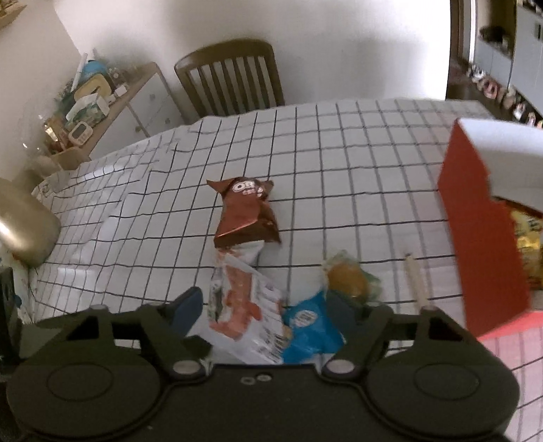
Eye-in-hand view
**Need to know how much deeper point <240, 73> is than the red box seen at <481, 244>. I need it in m.**
Point <240, 73> is farther from the camera than the red box seen at <481, 244> by 0.755 metres.

**I'm wondering how far the thin stick seen at <416, 280> is from the blue packet seen at <309, 325>. I need it in m.**
Measured point to point, the blue packet seen at <309, 325> and the thin stick seen at <416, 280> are 0.120 metres apart.

**What's the depth of point <110, 133> in this frame? I need it in m.**
By my estimate, point <110, 133> is 0.685 metres from the camera.

**Say how far the round yellow-green packet seen at <351, 280> is from point <211, 205>. I need it in m.**
The real-world distance between the round yellow-green packet seen at <351, 280> and point <211, 205> is approximately 0.223 metres.

**For the wooden chair seen at <231, 82> and the blue packet seen at <309, 325>, whose distance to the camera is larger?**
In terms of distance to the camera, between the wooden chair seen at <231, 82> and the blue packet seen at <309, 325> the larger belongs to the wooden chair.

**Which is farther from the spot the photo was taken from, the white-and-orange packet seen at <245, 315> or the thin stick seen at <416, 280>?**
Of the white-and-orange packet seen at <245, 315> and the thin stick seen at <416, 280>, the more distant from the viewpoint is the thin stick.

